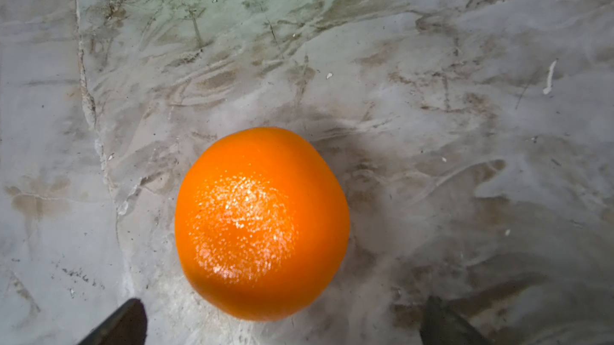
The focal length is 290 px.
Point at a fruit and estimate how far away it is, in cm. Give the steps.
Location: (262, 212)
Opposite edges: (181, 264), (339, 185)
Size in the image = √((339 - 181)² + (264 - 185)²) = 177 px
True size ≈ 7.1 cm
Depth = focal length · true size / size in the image = 290 · 7.1 / 177 = 11.6 cm
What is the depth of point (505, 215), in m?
0.135
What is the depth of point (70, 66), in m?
0.226
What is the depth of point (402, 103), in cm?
15.8
